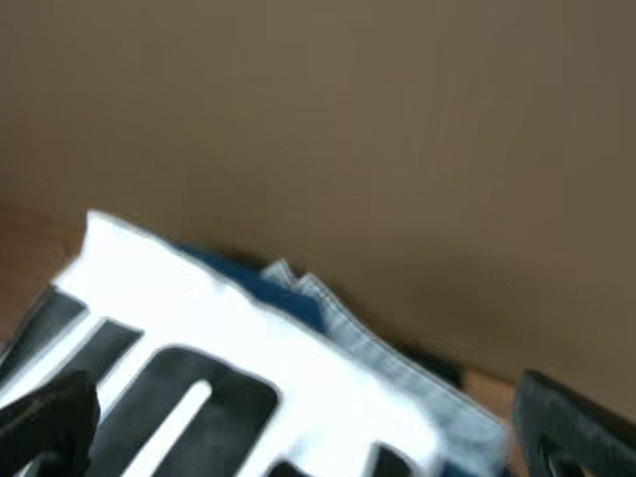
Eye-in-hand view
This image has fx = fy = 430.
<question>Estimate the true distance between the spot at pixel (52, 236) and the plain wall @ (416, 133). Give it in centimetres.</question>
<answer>33.8 cm.</answer>
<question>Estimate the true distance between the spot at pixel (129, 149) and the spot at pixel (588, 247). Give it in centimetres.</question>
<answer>29.7 cm.</answer>
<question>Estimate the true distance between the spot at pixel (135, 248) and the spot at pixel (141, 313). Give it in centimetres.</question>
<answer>4.2 cm.</answer>
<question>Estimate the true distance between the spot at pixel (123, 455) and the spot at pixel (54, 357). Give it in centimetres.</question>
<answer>5.5 cm.</answer>
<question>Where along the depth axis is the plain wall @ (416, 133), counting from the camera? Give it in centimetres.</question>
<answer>22.5 cm.</answer>
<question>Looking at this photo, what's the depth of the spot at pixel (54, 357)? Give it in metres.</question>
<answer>0.181 m.</answer>
